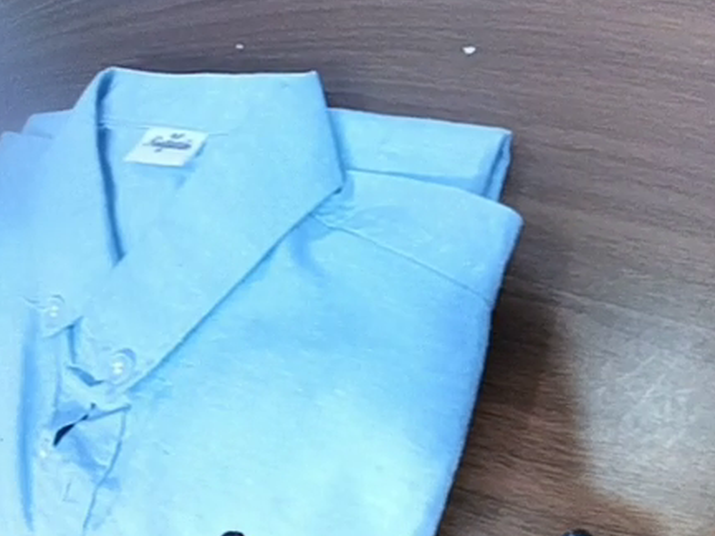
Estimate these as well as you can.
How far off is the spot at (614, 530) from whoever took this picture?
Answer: 5.7 in
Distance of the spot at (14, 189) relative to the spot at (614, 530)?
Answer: 11.7 in
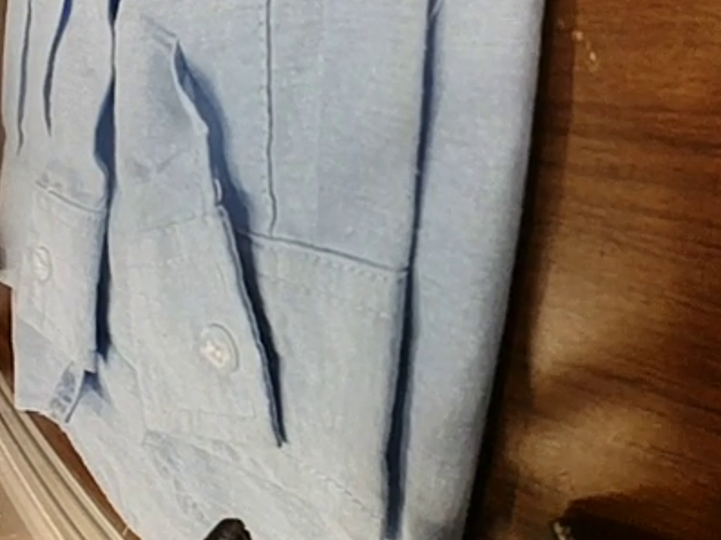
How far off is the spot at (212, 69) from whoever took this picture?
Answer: 4.8 in
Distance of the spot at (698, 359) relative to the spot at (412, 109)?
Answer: 2.2 in
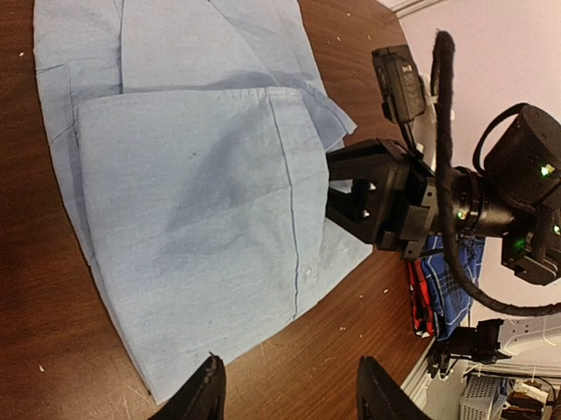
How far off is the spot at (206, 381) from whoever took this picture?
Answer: 2.9 in
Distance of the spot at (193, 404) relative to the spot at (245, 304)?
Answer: 5.1 in
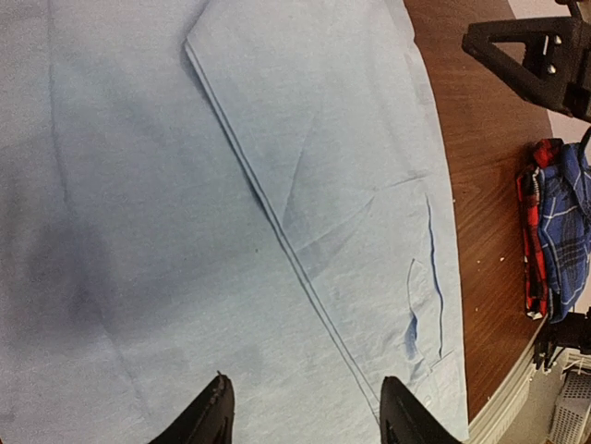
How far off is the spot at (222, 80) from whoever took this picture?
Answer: 5.7 in
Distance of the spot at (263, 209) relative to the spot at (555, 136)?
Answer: 24.9 in
